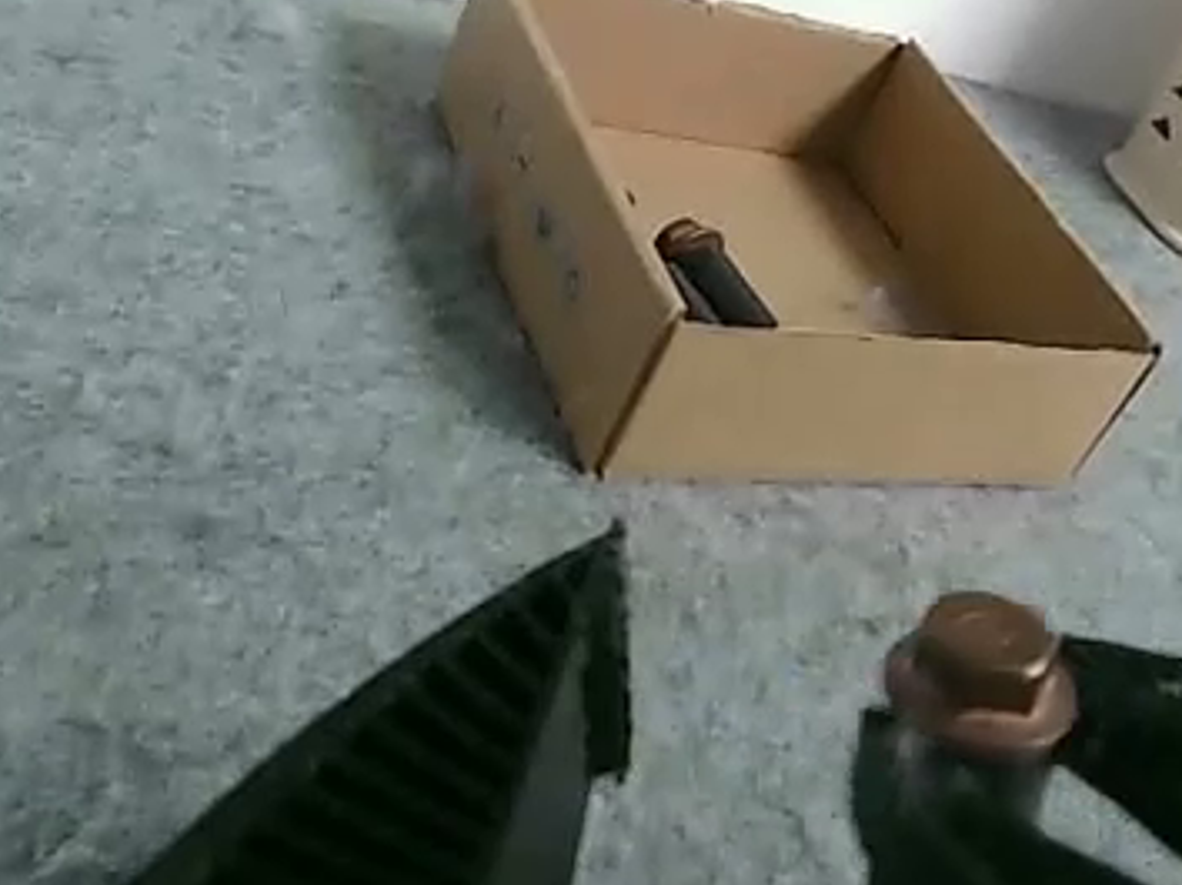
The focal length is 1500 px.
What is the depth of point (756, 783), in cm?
29.1
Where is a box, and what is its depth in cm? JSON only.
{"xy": [662, 342], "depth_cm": 31.6}
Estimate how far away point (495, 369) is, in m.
0.354
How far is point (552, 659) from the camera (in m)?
0.113
